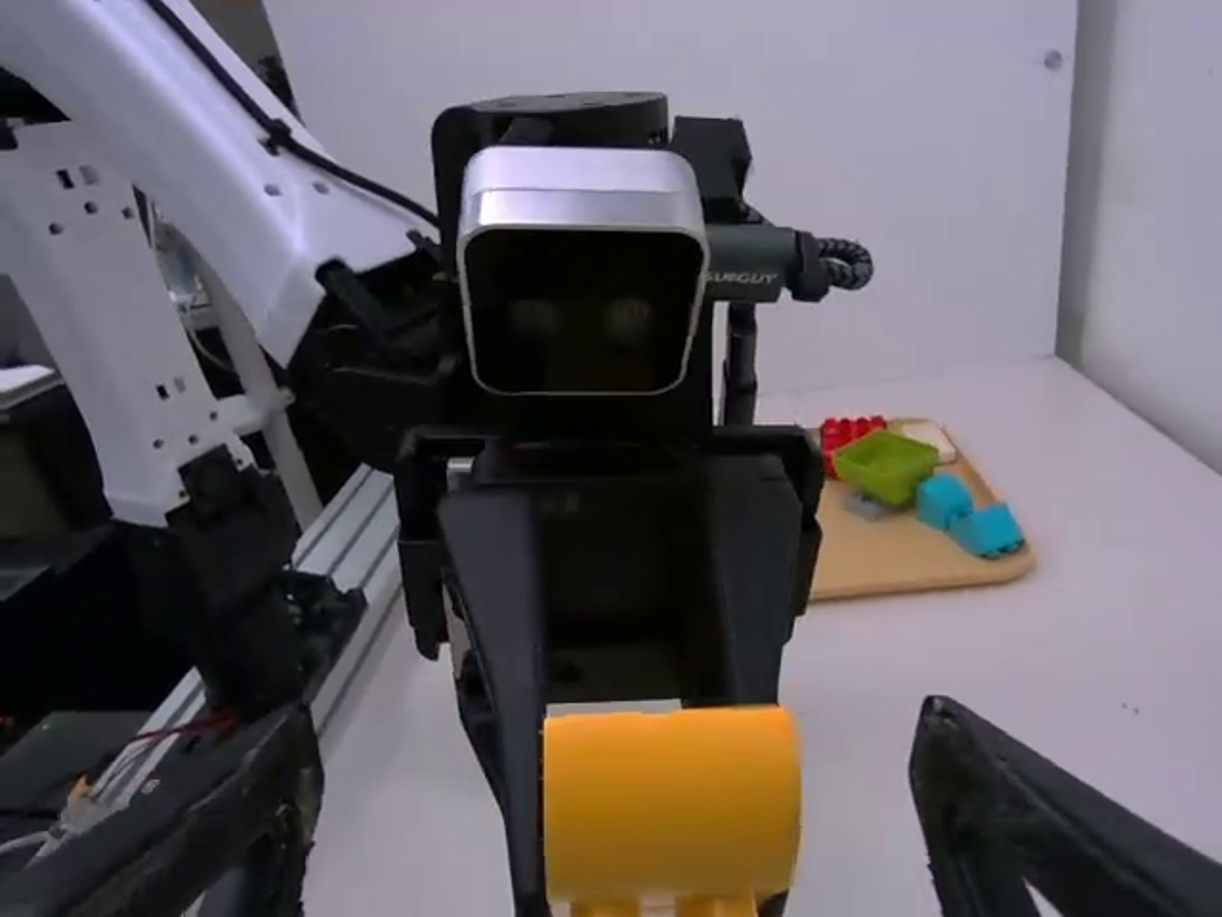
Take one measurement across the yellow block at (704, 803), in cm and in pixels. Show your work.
True size ≈ 3.0 cm
Edges: (545, 806), (799, 802)
Size in pixels = √((799 − 545)² + (806 − 802)²) = 254 px
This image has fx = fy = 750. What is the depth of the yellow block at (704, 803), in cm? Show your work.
Distance = focal length × true size / size in pixels = 750 × 3.0 / 254 = 8.9 cm
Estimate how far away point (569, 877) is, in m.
0.089
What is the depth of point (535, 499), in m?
0.153
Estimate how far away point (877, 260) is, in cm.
81.0
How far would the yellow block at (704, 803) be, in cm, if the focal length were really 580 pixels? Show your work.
Distance = focal length × true size / size in pixels = 580 × 3.0 / 254 = 6.9 cm
